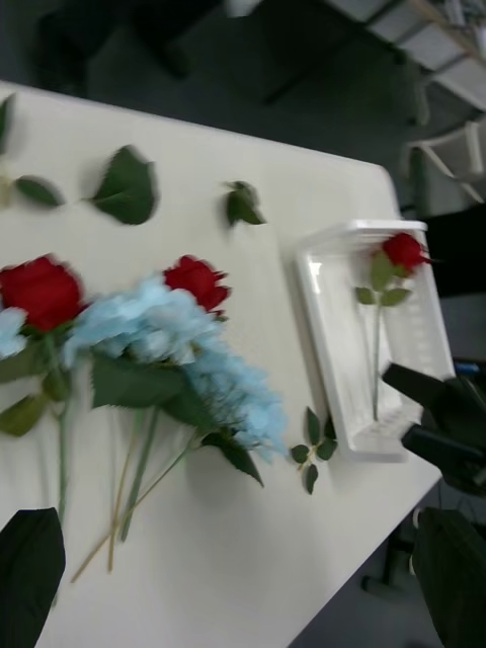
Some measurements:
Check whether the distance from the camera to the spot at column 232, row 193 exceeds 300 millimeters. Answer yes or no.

yes

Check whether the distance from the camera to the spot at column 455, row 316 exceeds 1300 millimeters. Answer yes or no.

yes

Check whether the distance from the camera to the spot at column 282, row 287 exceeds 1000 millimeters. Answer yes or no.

no

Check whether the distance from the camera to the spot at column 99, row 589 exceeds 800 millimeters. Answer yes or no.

no

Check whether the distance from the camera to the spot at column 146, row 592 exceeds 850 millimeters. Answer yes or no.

no

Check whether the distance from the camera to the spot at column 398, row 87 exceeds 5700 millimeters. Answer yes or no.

no

